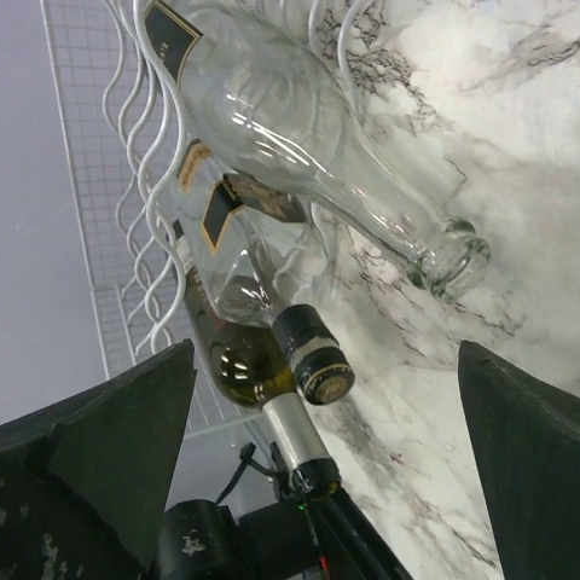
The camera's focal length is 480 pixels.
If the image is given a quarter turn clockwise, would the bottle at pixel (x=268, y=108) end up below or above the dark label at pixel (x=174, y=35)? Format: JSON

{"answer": "below"}

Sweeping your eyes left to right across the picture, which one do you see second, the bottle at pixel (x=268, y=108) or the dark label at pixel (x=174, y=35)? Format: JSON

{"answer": "the bottle"}

